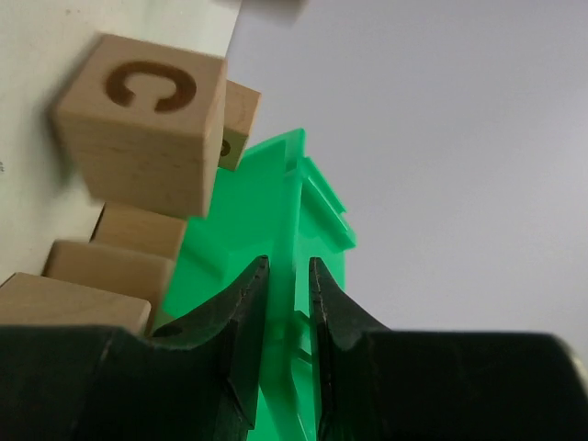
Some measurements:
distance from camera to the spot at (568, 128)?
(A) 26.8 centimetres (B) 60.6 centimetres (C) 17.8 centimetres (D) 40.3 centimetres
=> (B) 60.6 centimetres
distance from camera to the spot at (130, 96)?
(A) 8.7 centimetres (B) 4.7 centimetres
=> (A) 8.7 centimetres
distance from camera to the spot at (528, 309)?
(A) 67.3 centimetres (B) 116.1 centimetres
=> (A) 67.3 centimetres
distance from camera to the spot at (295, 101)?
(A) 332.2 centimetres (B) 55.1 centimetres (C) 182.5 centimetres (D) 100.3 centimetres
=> (B) 55.1 centimetres
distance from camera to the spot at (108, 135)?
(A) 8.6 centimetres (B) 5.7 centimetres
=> (A) 8.6 centimetres
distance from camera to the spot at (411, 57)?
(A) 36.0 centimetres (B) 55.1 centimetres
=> (B) 55.1 centimetres
